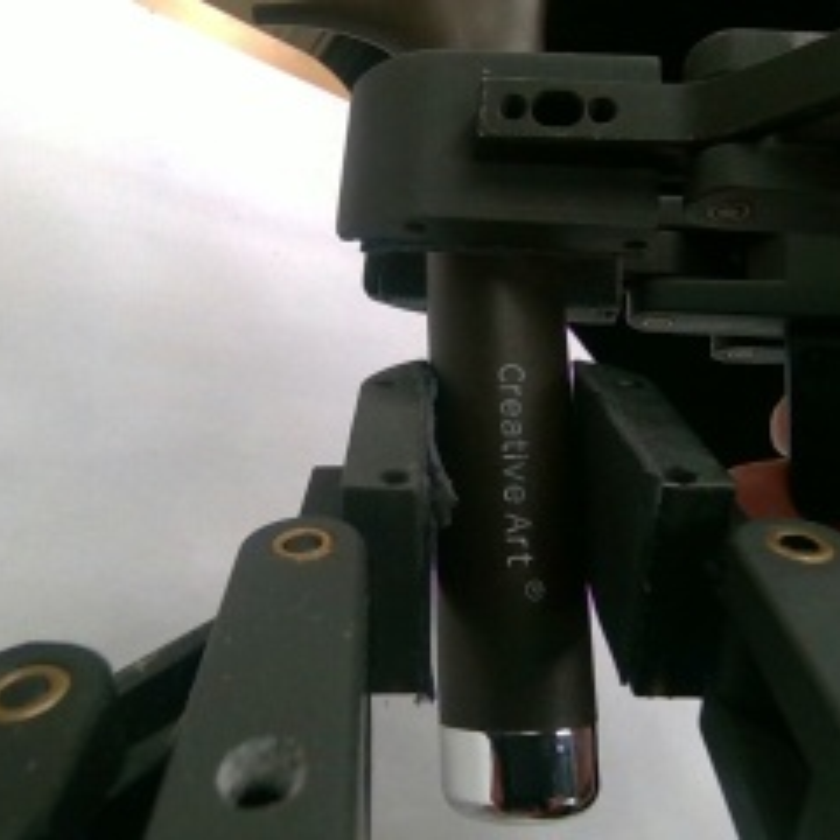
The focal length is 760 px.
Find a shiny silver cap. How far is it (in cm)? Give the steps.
Position in the image: (519, 775)
Edge pixels: (442, 775), (596, 775)
Span in the image = 596 - 442 = 154 px
True span: about 1.7 cm
Distance = focal length * true span / span in the image = 760 * 1.7 / 154 = 8.4 cm
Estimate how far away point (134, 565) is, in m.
0.15
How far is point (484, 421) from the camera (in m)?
0.09
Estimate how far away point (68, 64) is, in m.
0.25
